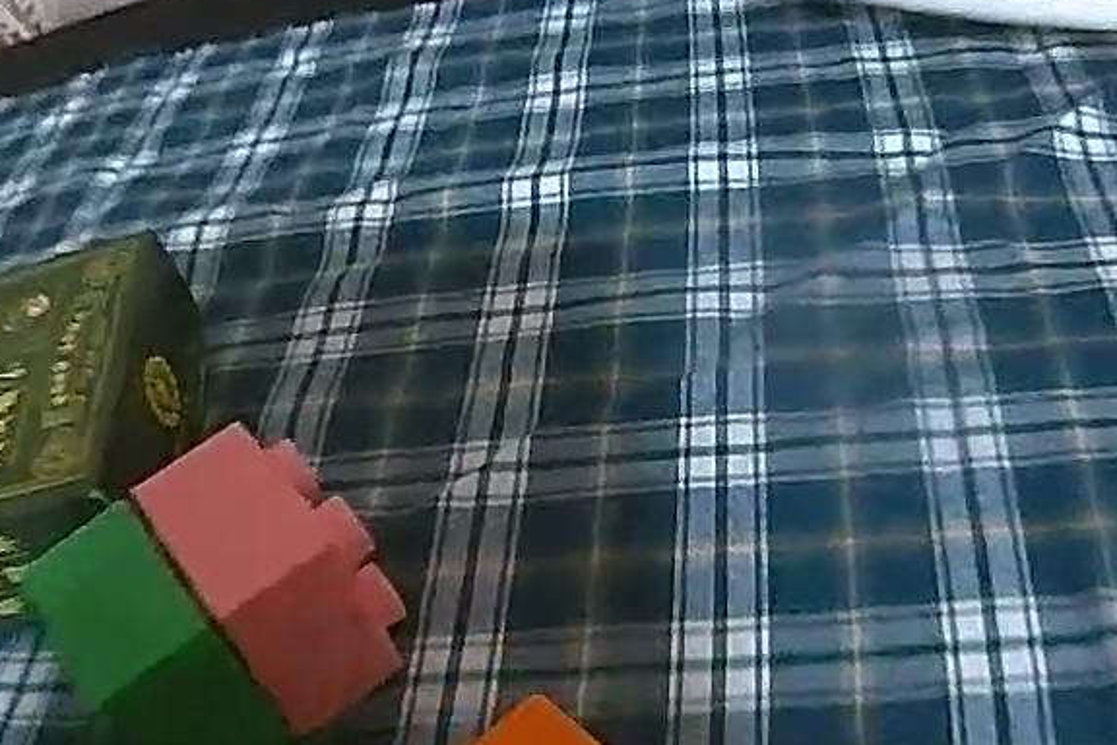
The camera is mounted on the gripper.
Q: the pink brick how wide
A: About 0.9 inches
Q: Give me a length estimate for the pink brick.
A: About 1.7 inches
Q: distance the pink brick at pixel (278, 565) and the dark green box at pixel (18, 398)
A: About 2.7 inches
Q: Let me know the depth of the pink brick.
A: About 6.1 inches
